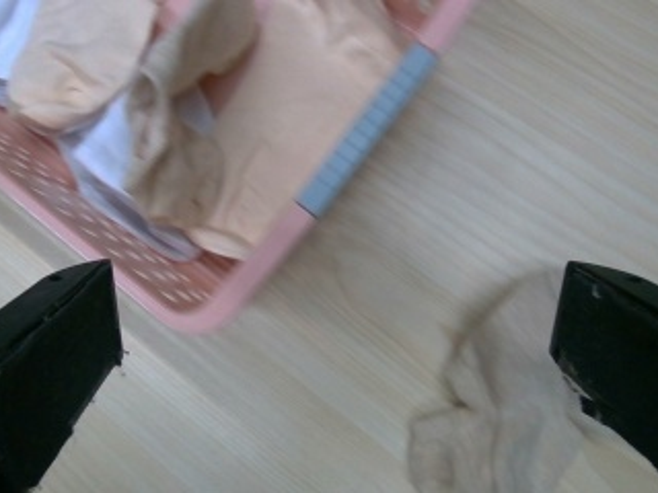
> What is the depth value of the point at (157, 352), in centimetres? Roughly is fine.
24
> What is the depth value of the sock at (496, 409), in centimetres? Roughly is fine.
24
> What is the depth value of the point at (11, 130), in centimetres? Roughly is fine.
25
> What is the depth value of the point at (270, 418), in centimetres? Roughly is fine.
24
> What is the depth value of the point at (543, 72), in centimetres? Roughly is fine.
26
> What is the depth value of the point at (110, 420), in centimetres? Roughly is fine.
24
